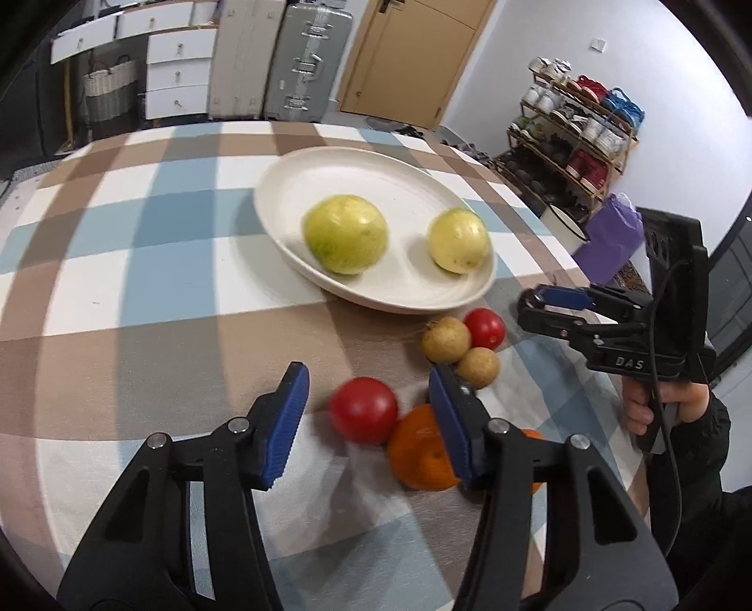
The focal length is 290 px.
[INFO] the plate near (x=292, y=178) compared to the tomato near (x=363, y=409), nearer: the tomato
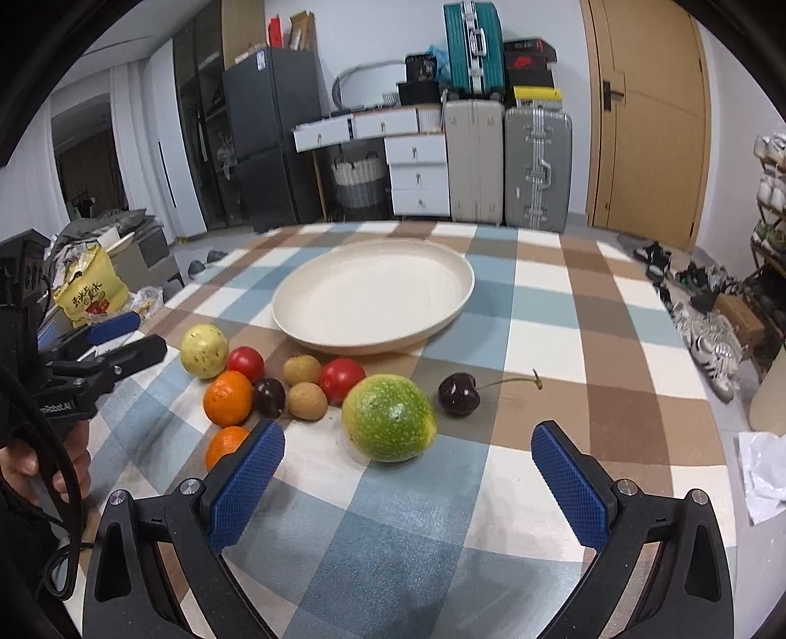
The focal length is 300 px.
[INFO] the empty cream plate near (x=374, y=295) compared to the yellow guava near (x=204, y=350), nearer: the yellow guava
